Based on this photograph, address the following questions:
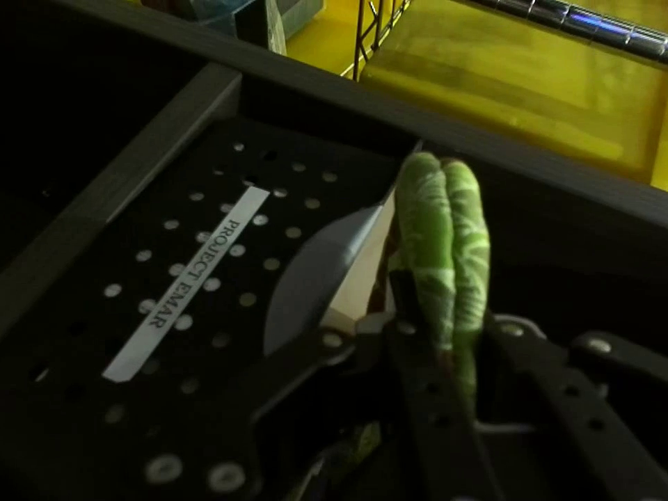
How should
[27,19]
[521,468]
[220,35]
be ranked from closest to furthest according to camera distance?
[521,468]
[220,35]
[27,19]

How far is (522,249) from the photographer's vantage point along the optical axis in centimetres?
33.7

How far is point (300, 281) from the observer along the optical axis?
0.21m

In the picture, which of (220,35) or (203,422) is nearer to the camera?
(203,422)

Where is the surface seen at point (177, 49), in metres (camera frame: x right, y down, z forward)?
(-0.101, -0.130, 0.329)

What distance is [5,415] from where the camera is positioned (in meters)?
0.20

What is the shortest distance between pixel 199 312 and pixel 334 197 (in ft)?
0.30

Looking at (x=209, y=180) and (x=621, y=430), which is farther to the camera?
(x=209, y=180)

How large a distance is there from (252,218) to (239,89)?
0.372 feet

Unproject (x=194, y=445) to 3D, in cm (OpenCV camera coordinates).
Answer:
(-2.3, 3.3, 8.6)

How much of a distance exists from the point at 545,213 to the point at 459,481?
0.26m

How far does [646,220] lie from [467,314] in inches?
8.10

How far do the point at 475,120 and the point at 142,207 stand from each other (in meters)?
0.30

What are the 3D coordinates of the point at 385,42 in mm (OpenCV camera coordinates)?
(48, -198, 483)

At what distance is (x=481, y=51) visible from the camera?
18.58 inches

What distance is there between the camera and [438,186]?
0.452 feet

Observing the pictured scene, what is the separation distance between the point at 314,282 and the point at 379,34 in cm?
36.0

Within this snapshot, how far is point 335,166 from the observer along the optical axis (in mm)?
283

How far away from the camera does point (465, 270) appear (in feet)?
0.43

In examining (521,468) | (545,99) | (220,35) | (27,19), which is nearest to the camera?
(521,468)

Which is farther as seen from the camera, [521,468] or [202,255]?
[202,255]

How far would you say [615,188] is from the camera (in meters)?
0.28

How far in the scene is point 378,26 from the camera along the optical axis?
0.48 meters
